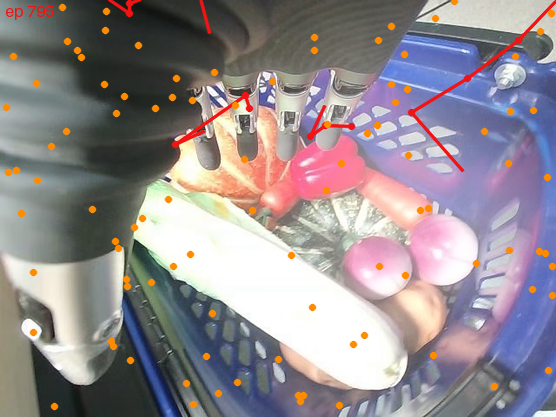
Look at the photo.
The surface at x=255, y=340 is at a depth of 293 mm.
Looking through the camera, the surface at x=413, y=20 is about 76 mm away.
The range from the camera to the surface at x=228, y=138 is 344 mm.
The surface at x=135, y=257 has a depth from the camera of 292 mm.
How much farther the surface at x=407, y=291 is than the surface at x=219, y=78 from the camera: 203 mm.
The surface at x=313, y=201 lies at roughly 388 mm from the camera.
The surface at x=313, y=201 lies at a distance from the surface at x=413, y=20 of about 314 mm.
